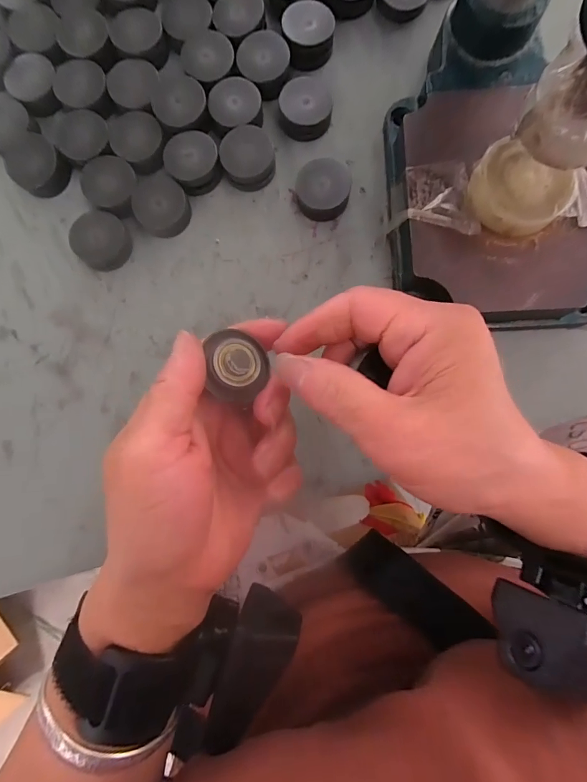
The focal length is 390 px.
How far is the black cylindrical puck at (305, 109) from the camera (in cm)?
24.6
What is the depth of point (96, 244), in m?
0.238
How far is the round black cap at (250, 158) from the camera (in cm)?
24.3
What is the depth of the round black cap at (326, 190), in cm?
24.1
